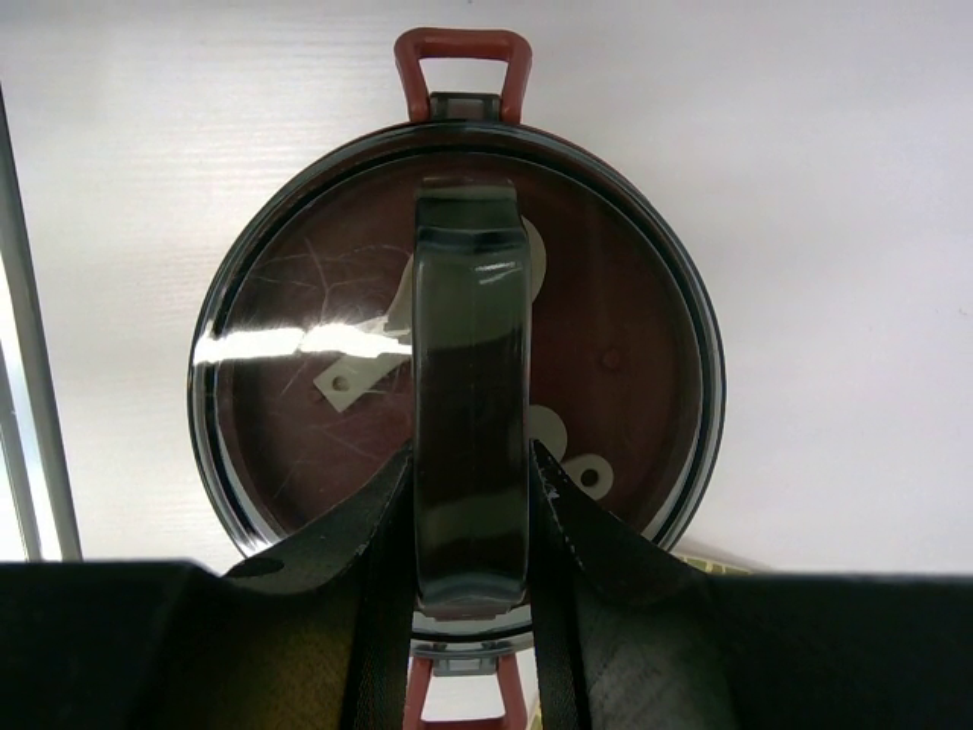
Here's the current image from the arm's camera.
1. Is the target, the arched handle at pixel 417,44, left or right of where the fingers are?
Looks like left.
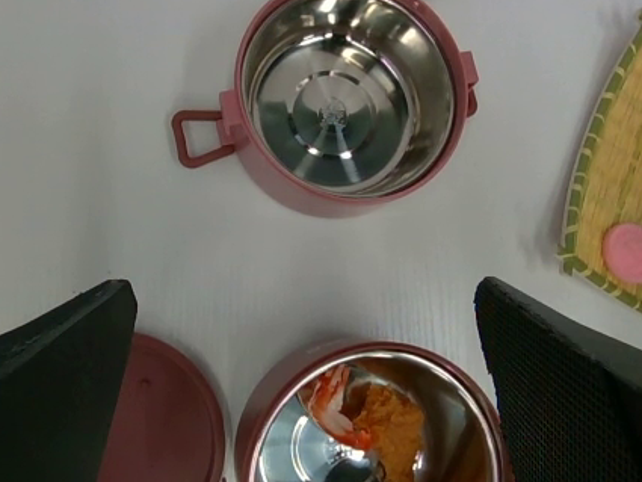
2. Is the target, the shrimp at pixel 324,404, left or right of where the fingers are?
Looks like right.
